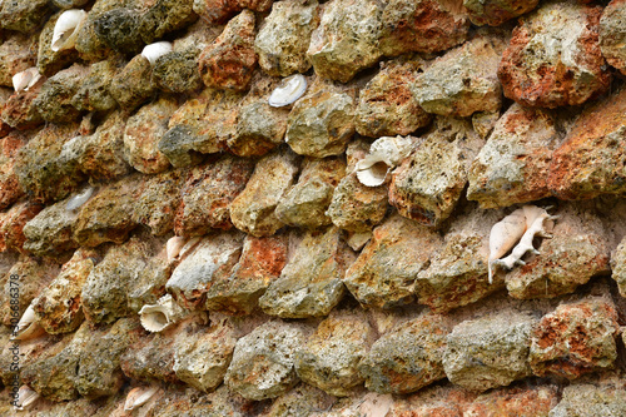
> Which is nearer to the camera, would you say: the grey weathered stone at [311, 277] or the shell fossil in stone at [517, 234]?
The shell fossil in stone is closer.
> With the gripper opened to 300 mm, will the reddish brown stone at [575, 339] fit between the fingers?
Yes
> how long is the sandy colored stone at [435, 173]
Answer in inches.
around 7 in
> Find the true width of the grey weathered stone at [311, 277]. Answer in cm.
Around 12 cm, I'd say.
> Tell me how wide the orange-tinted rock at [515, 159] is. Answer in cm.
About 13 cm, judging by the image.
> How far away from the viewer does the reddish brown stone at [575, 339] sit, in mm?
The camera is 1601 mm from the reddish brown stone at [575, 339].
